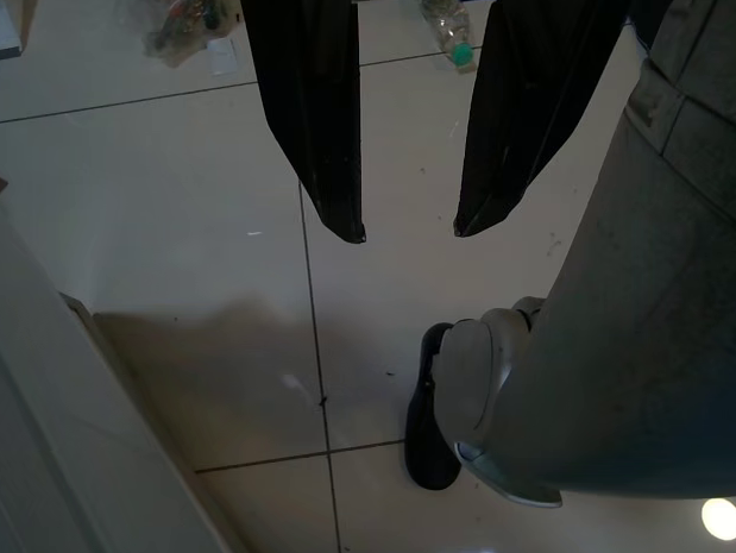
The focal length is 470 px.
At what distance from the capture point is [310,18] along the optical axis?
0.215ft

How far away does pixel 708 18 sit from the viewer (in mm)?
85

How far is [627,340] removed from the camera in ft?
0.365

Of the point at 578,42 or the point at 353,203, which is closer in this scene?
the point at 578,42

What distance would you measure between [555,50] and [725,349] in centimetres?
6.4

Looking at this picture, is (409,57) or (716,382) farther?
(409,57)

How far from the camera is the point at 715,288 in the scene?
0.280 ft

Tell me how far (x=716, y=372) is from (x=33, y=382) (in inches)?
9.32

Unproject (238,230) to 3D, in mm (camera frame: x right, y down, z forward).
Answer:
(-179, -64, 653)

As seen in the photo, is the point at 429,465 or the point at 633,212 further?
the point at 429,465

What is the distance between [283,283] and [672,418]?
558 millimetres

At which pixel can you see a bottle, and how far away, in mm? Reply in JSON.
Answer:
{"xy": [447, 24], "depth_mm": 710}

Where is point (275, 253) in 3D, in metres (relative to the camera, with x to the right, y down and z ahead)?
(-0.126, -0.030, 0.643)

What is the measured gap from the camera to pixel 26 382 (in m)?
0.193

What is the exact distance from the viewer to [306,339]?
61.0 centimetres

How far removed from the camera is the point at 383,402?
0.587m

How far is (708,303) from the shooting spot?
8.8 cm

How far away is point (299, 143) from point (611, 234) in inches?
3.19
